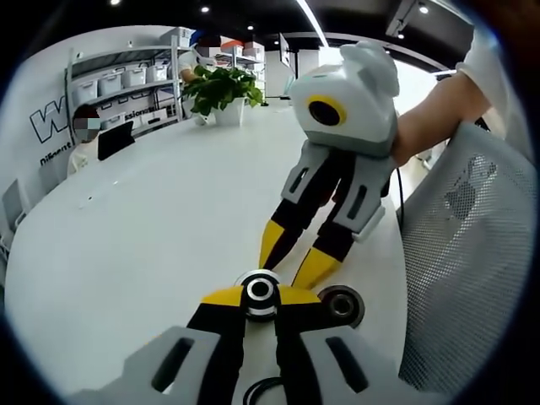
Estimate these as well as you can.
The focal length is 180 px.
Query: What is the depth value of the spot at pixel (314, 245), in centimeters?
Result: approximately 12.5 centimeters
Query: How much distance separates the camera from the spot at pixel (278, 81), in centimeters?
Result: approximately 453.5 centimeters
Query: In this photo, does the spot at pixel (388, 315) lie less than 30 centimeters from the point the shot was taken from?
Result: yes
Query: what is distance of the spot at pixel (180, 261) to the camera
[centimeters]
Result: approximately 16.4 centimeters
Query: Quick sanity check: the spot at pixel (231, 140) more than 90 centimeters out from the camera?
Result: no
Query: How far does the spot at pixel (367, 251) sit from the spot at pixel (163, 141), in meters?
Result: approximately 0.769 meters
